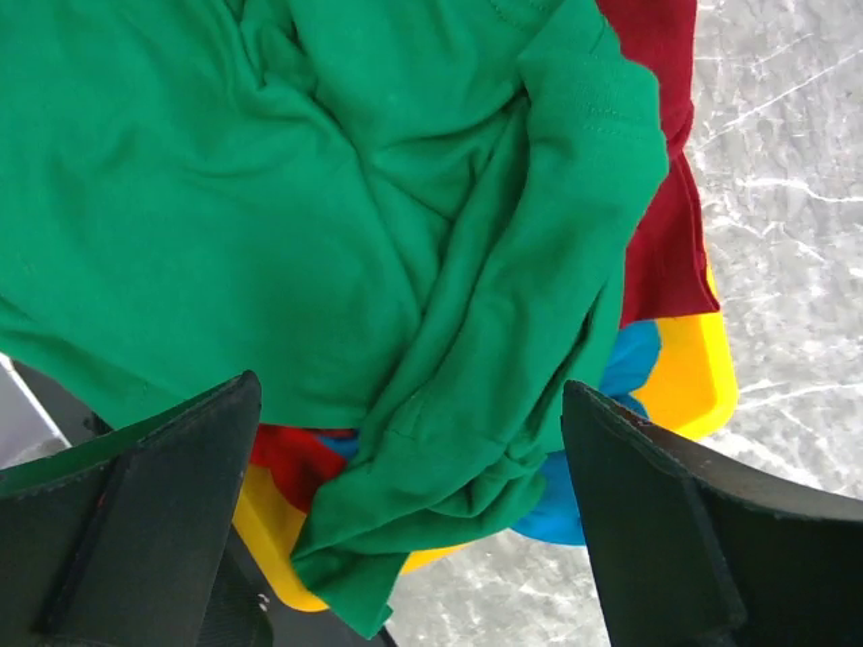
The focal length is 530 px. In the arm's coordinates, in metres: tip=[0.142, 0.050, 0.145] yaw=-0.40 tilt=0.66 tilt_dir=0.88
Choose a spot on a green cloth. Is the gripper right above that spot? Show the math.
Green cloth: pixel (372, 202)
Going straight down, the gripper lands at: (386, 343)
Error right in the image ≈ -0.003 m
Error up in the image ≈ 0.051 m
Image right, in the arm's axes = (cos(yaw), sin(yaw)) = (cos(-0.40), sin(-0.40)) = (0.921, -0.389)
Image up, in the arm's axes = (-sin(yaw), cos(yaw)) = (0.389, 0.921)
Move = error right × image right + error up × image up = -0.003 × (0.921, -0.389) + 0.051 × (0.389, 0.921) = (0.017, 0.048) m
New position = tip + move = (0.142, 0.050) + (0.017, 0.048) = (0.159, 0.098) m
Distance to move = √(0.017² + 0.048²) = 0.051 m
Lined up (within 0.02 m)? 0.051 ≥ 0.02, so no
